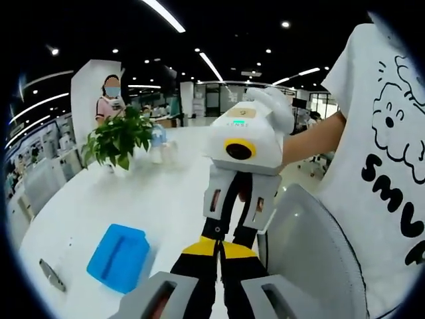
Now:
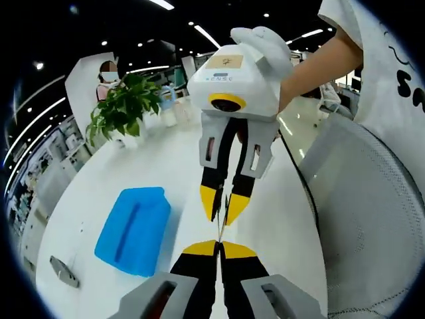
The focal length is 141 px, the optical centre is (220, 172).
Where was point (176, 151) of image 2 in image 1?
[159, 193]
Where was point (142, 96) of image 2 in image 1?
[135, 133]
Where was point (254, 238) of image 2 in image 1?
hidden
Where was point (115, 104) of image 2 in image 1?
[110, 136]
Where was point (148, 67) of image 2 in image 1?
[150, 85]
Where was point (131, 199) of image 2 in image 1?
[118, 232]
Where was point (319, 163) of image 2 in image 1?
[275, 225]
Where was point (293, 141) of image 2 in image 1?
hidden
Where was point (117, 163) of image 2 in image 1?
[105, 189]
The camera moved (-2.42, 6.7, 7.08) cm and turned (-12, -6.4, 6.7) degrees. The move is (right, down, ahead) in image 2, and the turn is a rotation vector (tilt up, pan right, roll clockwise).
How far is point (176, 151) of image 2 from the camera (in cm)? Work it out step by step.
Same point in image 1: (159, 193)
Lens distortion: too large to triangulate
Estimated depth: about 44.6 cm
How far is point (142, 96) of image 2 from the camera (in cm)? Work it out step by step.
Same point in image 1: (135, 133)
Lens distortion: too large to triangulate
Estimated depth: about 42.6 cm
